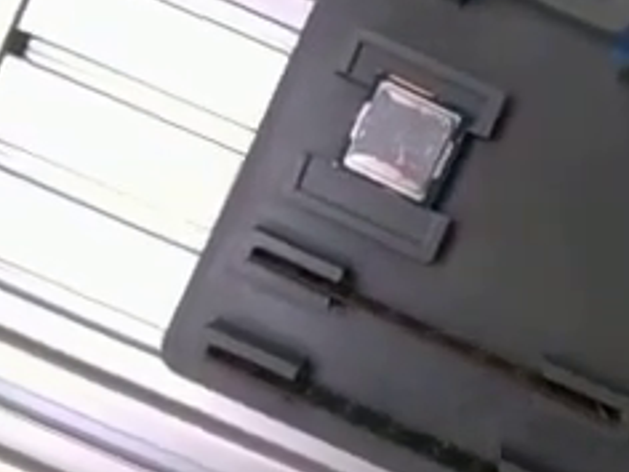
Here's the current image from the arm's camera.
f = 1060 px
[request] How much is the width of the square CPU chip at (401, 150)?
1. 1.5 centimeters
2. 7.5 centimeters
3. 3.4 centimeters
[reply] 3. 3.4 centimeters
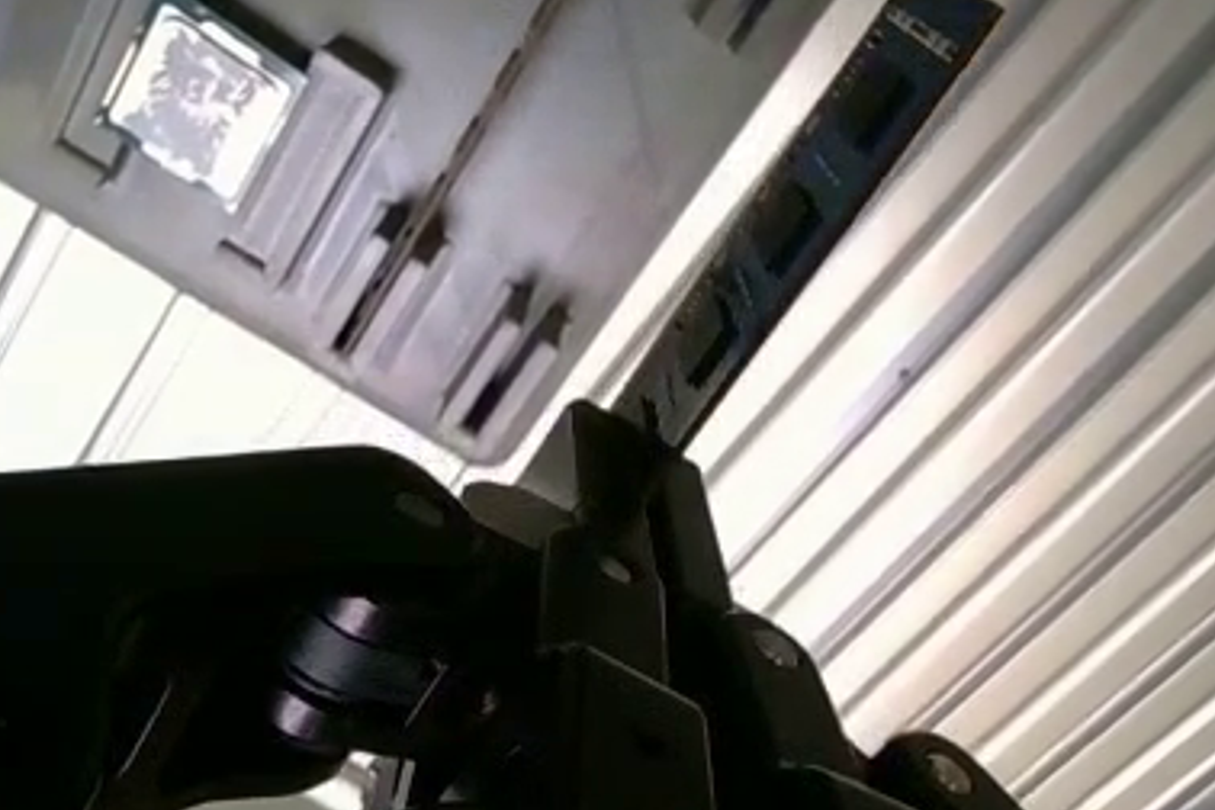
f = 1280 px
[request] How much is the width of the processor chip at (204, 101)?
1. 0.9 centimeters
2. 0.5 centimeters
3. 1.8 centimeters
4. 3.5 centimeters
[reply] 4. 3.5 centimeters
